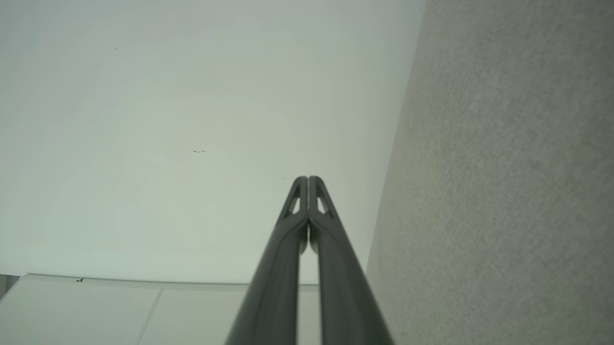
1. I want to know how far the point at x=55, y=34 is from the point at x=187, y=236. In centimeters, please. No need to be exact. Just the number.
66
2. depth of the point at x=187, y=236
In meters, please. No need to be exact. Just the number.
0.83
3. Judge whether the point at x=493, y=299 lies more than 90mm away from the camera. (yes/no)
Yes
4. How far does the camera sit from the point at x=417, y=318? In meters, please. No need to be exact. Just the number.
0.30
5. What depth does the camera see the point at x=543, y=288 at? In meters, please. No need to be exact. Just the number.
0.14
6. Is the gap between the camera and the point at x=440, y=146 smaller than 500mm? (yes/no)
Yes
